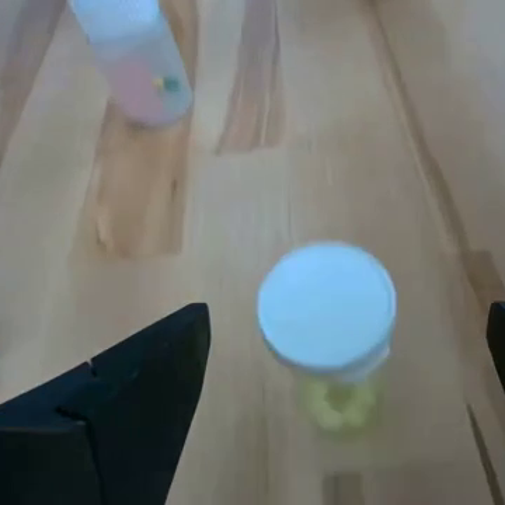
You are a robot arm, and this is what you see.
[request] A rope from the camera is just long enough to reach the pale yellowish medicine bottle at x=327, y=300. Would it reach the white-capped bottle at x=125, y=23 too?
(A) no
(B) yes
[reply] A
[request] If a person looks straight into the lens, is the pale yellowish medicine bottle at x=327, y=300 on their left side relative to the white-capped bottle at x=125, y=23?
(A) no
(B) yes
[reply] B
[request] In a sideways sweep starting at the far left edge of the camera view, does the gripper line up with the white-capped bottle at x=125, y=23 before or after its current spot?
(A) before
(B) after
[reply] A
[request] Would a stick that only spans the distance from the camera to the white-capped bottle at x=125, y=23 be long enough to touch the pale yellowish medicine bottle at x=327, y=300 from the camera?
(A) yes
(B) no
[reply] A
